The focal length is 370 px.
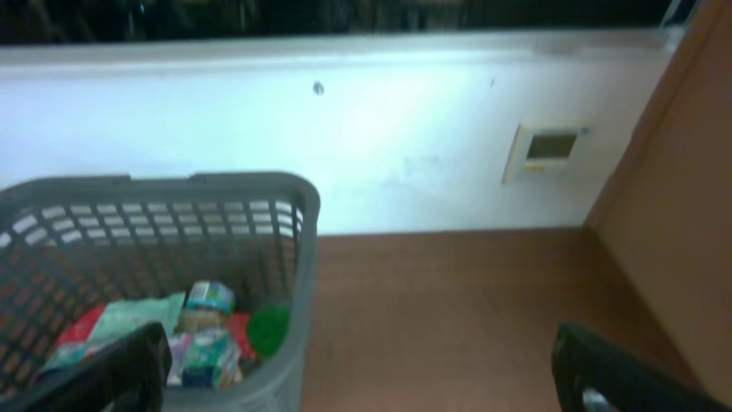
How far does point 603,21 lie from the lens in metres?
0.62

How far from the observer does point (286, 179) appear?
0.50 m

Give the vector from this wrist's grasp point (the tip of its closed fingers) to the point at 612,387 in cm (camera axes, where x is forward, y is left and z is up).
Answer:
(-2.2, -4.9, -0.1)

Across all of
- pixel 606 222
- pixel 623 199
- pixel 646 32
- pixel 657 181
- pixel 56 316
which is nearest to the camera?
pixel 56 316

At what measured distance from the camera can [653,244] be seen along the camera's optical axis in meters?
0.65

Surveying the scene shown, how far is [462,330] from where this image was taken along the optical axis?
2.080 feet

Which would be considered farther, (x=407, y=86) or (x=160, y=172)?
(x=160, y=172)

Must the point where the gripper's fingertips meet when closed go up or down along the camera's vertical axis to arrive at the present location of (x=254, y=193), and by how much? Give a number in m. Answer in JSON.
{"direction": "up", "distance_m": 0.050}

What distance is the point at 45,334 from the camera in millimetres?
524

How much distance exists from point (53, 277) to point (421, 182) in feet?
2.02

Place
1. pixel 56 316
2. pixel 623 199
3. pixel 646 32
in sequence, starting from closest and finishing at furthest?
1. pixel 56 316
2. pixel 646 32
3. pixel 623 199

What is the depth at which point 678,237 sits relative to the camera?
1.961 ft

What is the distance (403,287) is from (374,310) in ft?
0.24

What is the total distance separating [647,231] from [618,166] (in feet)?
0.43

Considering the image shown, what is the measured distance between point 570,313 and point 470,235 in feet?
0.77

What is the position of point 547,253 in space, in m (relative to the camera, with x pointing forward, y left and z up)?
(0.760, -0.380, -0.100)

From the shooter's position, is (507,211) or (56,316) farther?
(507,211)

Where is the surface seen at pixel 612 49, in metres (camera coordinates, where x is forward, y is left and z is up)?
(0.560, -0.381, 0.236)

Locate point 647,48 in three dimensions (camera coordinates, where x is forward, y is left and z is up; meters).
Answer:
(0.561, -0.435, 0.238)

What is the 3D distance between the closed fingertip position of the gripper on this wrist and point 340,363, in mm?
545

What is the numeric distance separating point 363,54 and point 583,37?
34.5 cm

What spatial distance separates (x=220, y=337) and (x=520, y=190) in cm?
59.8

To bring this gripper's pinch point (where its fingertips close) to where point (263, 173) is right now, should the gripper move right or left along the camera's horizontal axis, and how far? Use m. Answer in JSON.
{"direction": "left", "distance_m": 0.136}

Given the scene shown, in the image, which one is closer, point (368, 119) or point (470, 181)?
point (368, 119)

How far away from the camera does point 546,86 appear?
1.934 feet

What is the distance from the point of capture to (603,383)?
7.5cm

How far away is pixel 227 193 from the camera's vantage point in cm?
51.1
